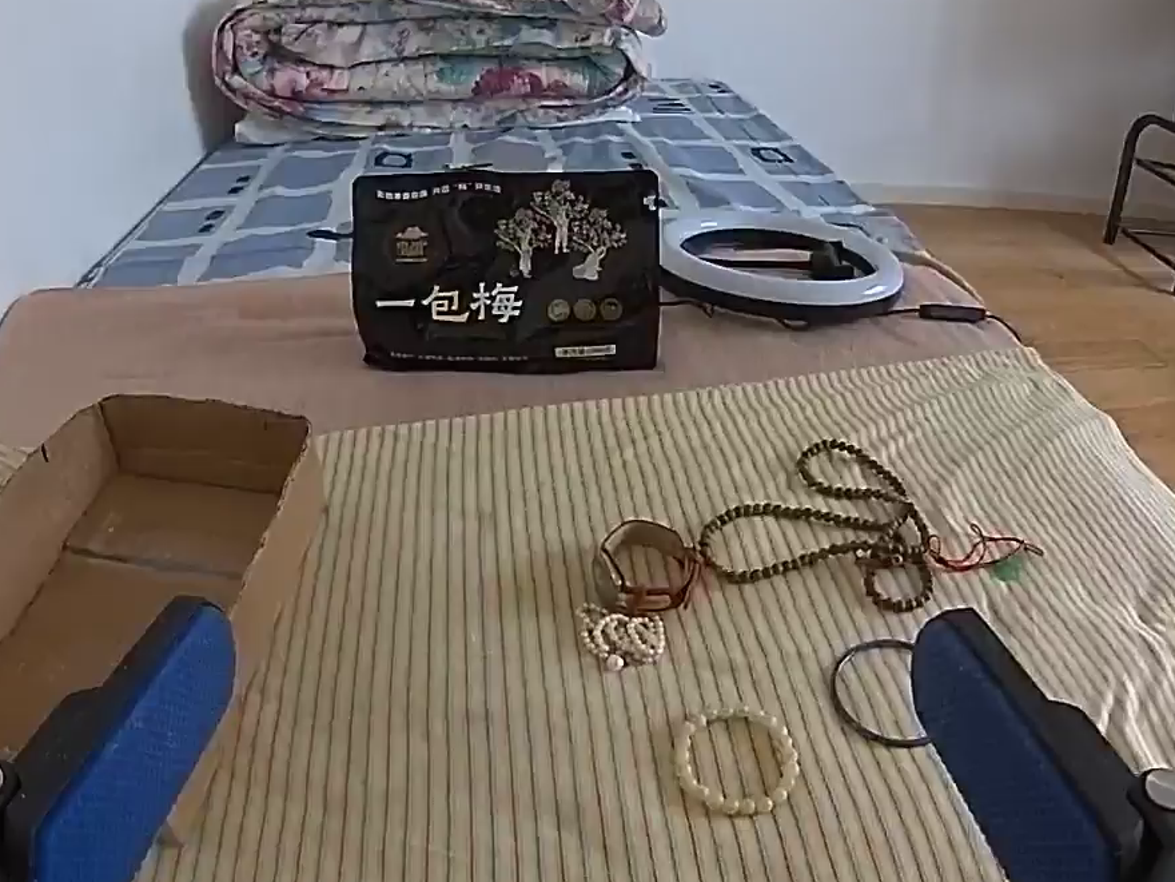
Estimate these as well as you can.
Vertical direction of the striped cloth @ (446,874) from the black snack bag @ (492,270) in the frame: down
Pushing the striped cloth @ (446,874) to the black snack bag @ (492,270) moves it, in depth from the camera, farther
